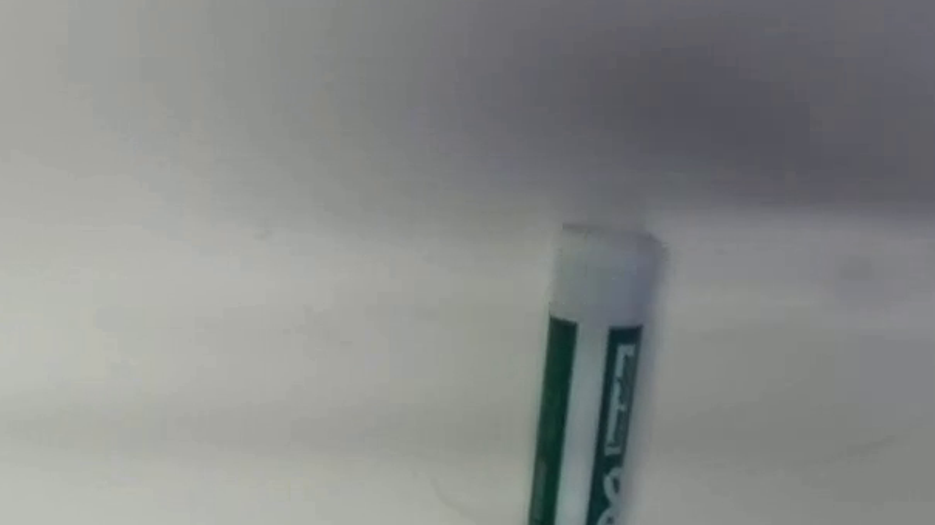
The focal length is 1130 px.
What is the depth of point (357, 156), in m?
0.217
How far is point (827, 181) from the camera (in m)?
0.222
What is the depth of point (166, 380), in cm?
22.8
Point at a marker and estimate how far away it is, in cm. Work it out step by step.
Location: (574, 510)
Edges: (528, 504), (620, 516)
Span in pixels = sqrt((620 - 528)^2 + (516 - 504)^2) = 93 px
True span ≈ 2.0 cm
Depth = focal length * true span / span in pixels = 1130 * 2.0 / 93 = 24.3 cm
